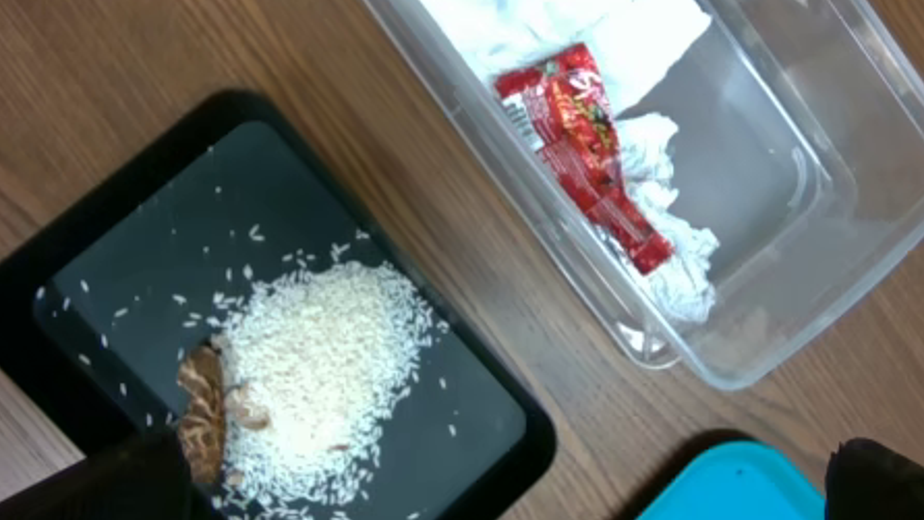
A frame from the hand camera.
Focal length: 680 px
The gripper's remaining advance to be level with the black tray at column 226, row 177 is 28.6 cm.
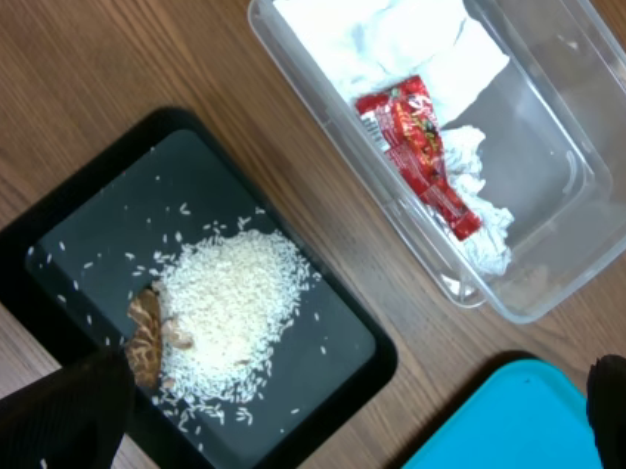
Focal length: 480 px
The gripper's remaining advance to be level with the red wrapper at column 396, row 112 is 30.0 cm.
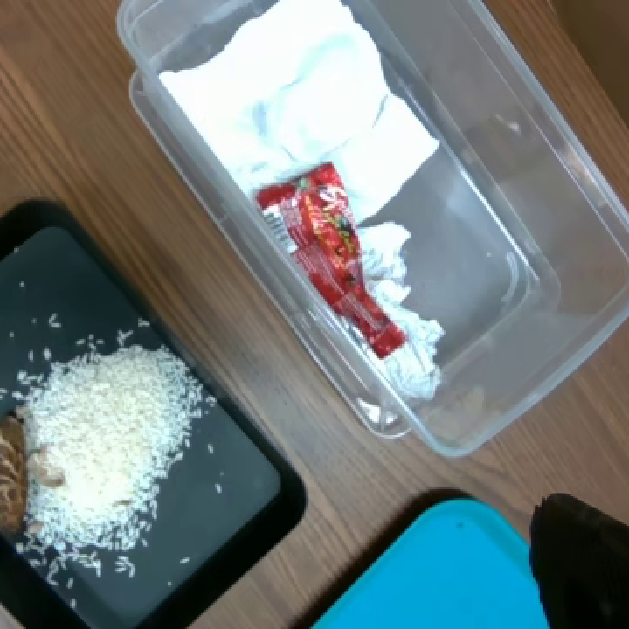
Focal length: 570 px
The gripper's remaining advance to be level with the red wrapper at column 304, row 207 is 30.0 cm.
